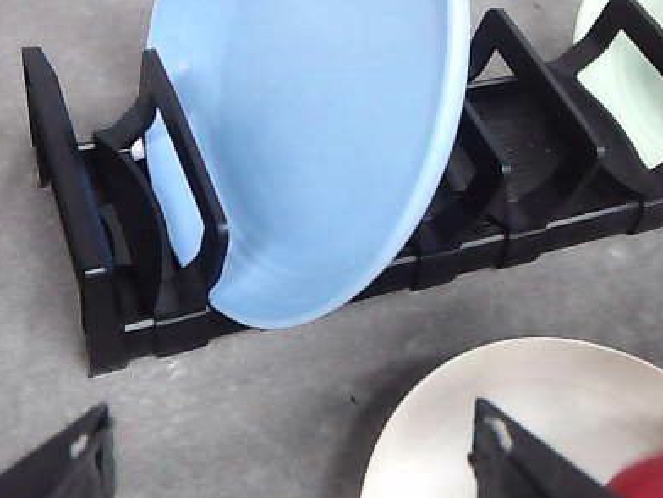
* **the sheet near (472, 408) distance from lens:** sheet not found
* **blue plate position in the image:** (317, 73)
